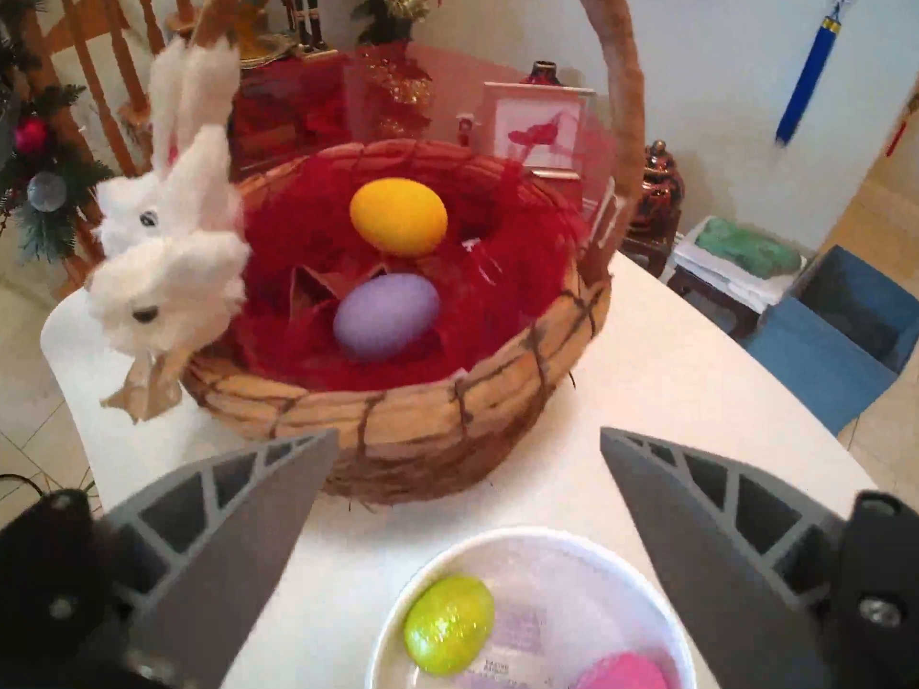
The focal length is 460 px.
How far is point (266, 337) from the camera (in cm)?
23.4
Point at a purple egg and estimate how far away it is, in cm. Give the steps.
Location: (387, 311)
Endpoints: (340, 345), (431, 284)
Size in the image = sqrt((431 - 340)^2 + (345 - 284)^2) = 110 px
Actual size: about 5.2 cm
Distance from the camera = focal length * actual size / size in the image = 460 * 5.2 / 110 = 21.7 cm
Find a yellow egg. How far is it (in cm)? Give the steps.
Location: (399, 216)
Endpoints: (350, 205), (446, 227)
Size in the image = sqrt((446 - 350)^2 + (227 - 205)^2) = 98 px
Actual size: about 5.2 cm
Distance from the camera = focal length * actual size / size in the image = 460 * 5.2 / 98 = 24.4 cm
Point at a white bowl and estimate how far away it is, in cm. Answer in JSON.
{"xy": [574, 604], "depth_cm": 21.9}
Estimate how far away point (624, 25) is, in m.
0.15
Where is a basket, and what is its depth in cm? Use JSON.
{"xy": [412, 443], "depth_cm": 18.0}
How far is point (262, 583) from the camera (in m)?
0.09
